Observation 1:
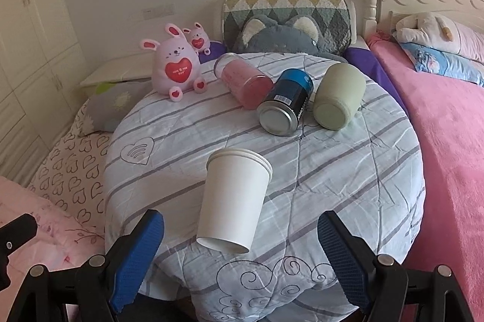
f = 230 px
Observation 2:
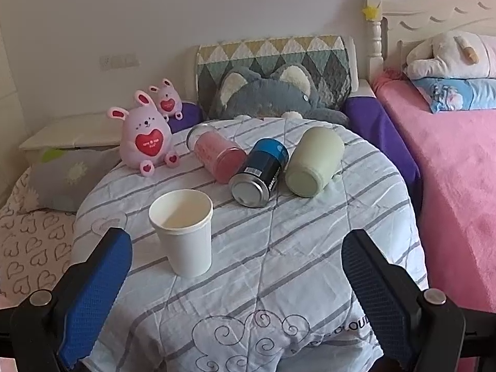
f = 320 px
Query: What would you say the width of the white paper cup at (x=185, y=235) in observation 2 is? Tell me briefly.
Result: Looks like 6.0 cm.
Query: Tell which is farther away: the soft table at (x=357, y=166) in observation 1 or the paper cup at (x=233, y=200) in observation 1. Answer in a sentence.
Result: The soft table is farther.
